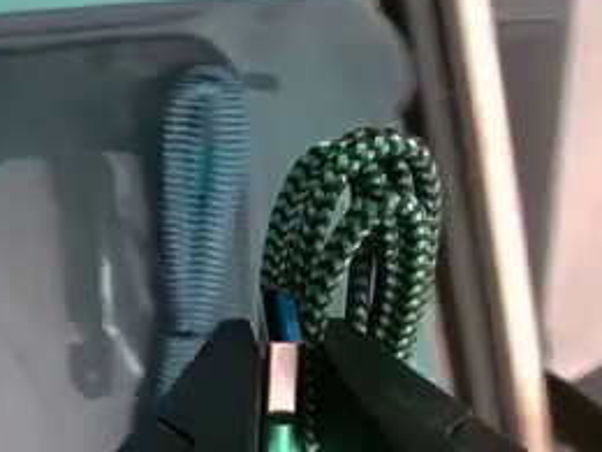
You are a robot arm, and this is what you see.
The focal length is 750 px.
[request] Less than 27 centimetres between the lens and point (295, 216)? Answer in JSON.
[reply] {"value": true}
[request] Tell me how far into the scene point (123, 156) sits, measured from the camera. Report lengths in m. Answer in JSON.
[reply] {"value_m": 0.222}
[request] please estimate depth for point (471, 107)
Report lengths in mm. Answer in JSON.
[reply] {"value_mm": 260}
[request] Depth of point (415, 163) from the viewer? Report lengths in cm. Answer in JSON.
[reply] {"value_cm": 11.5}
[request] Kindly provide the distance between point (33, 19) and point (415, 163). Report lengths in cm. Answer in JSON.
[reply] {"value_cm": 13.6}
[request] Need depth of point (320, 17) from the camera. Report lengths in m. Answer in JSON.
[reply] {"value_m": 0.240}
